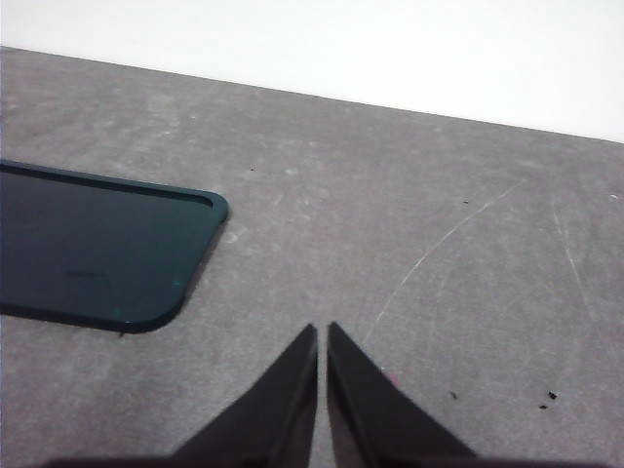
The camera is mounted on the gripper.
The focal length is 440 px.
Is the gap between the camera and the point at (490,437) smaller than 0.4 metres?
=> yes
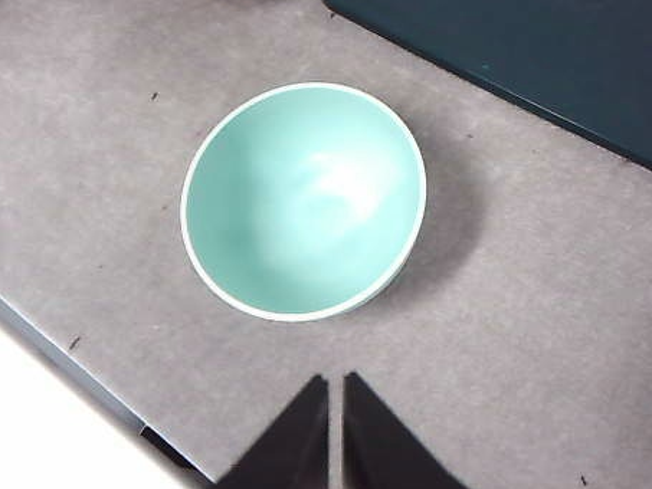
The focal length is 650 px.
Is the gap between the camera and the point at (271,404) smaller than 0.78 metres?
=> yes
